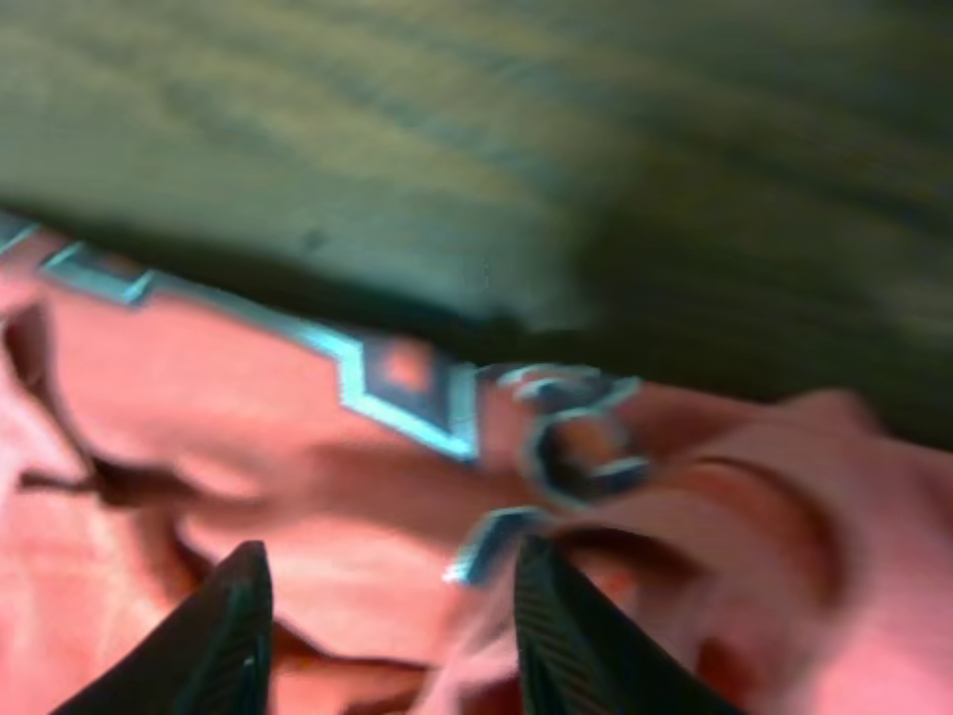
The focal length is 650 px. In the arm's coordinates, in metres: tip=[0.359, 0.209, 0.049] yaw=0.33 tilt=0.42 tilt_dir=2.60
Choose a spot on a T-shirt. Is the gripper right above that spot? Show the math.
T-shirt: pixel (58, 420)
Where the gripper would land: (434, 516)
Error right in the picture ≈ -0.086 m
Error up in the picture ≈ 0.015 m
Picture right, in the arm's axes = (cos(yaw), sin(yaw)) = (cos(0.33), sin(0.33)) = (0.946, 0.324)
Picture up, in the arm's axes = (-sin(yaw), cos(yaw)) = (-0.324, 0.946)
Move = error right × picture right + error up × picture up = -0.086 × (0.946, 0.324) + 0.015 × (-0.324, 0.946) = (-0.086, -0.014) m
Target = tip + move = (0.359, 0.209) + (-0.086, -0.014) = (0.273, 0.195) m
Length of the move = √((-0.086)² + (-0.014)²) = 0.087 m
Lined up (within 0.02 m)? 0.087 ≥ 0.02, so no
